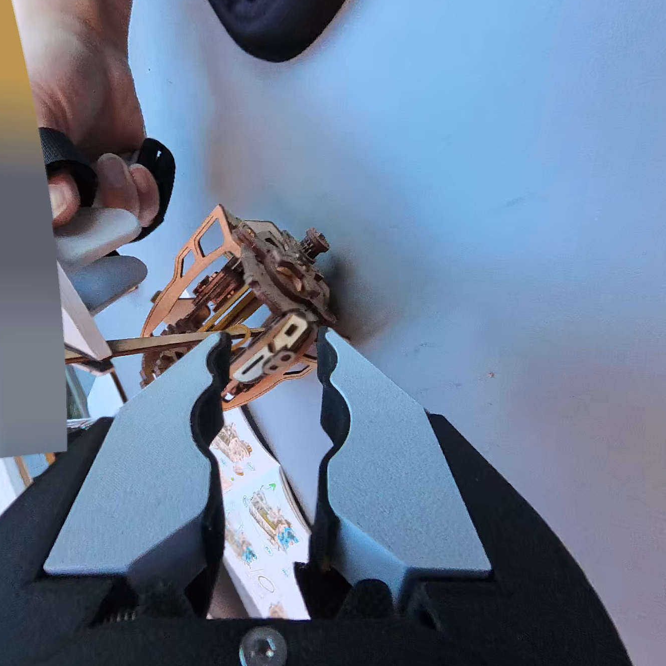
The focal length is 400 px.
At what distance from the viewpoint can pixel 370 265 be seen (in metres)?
0.191

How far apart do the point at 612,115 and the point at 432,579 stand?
0.437ft

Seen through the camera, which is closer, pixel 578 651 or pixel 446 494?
pixel 578 651

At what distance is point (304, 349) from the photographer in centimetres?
15.9

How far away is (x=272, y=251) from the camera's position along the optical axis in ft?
0.536

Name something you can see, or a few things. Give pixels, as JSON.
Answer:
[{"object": "yellow rubber band", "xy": [238, 332]}, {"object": "wooden model", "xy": [253, 301]}]

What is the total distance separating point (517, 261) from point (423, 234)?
3.7 cm

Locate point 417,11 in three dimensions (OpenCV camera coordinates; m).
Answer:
(0.027, -0.110, 0.159)

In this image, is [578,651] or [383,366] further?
[383,366]

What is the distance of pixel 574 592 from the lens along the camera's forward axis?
62 millimetres

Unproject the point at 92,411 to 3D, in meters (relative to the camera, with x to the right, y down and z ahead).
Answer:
(-0.360, 0.120, 0.547)

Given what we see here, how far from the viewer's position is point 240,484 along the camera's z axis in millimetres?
301

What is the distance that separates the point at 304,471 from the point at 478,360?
0.450 feet

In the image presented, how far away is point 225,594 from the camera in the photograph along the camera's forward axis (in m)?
0.352

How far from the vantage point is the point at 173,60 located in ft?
0.834

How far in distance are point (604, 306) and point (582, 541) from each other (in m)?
0.085

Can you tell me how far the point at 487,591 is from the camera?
61 millimetres
